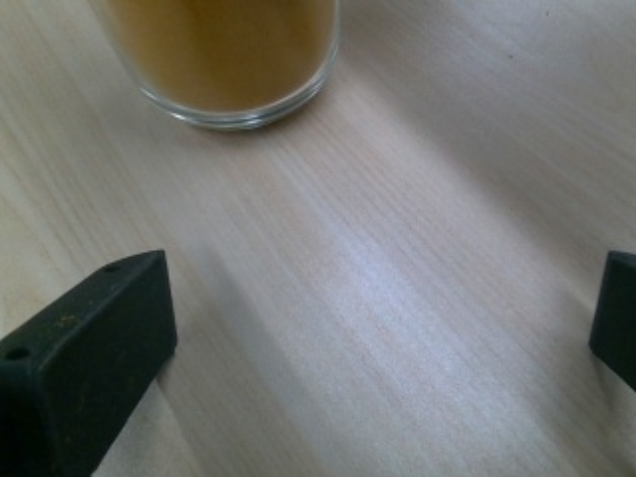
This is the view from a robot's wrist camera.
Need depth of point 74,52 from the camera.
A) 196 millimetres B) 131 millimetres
A
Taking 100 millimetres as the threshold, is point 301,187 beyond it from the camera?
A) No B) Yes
B
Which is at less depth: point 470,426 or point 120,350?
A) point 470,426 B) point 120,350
B
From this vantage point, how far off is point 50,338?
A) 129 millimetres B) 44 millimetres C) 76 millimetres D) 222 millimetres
C
